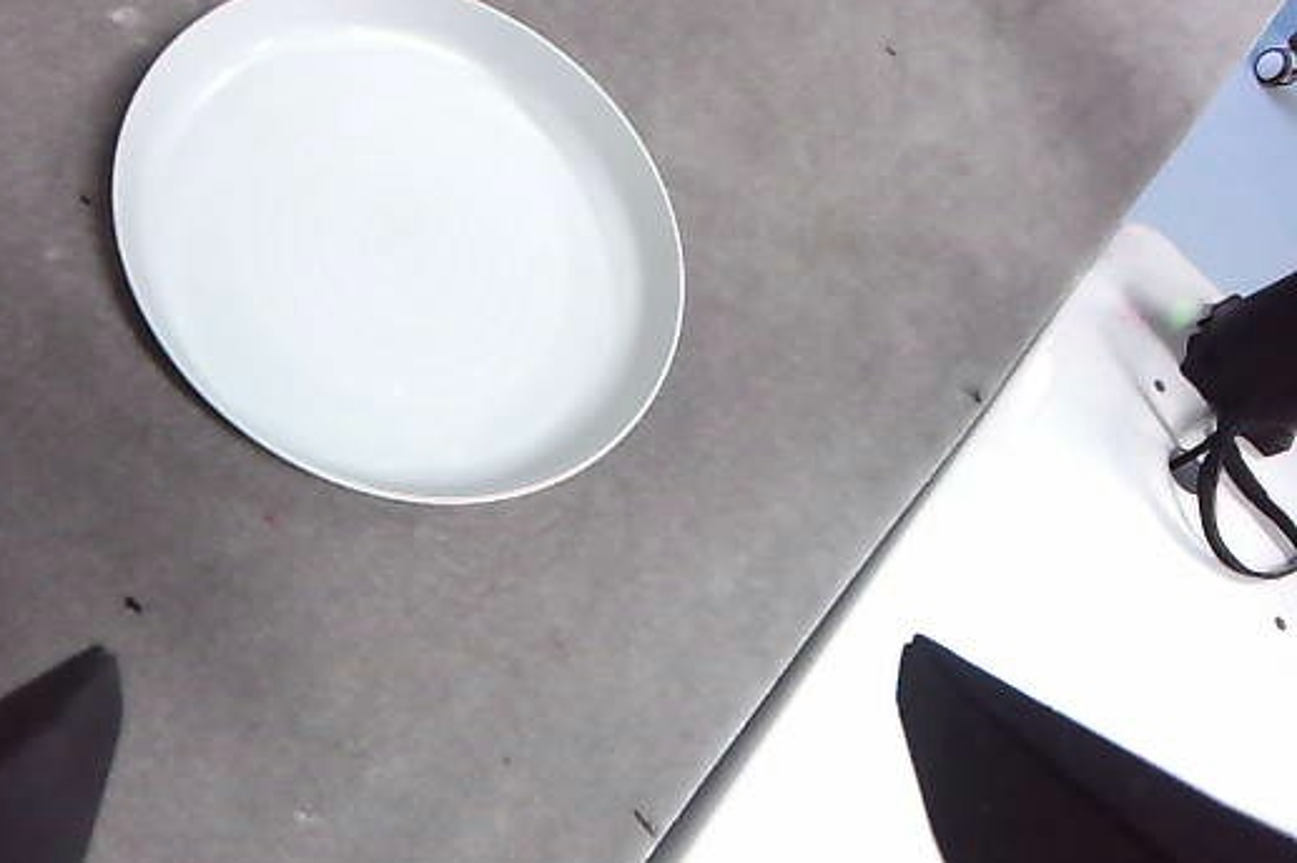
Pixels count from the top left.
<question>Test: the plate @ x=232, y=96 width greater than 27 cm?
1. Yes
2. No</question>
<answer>2. No</answer>
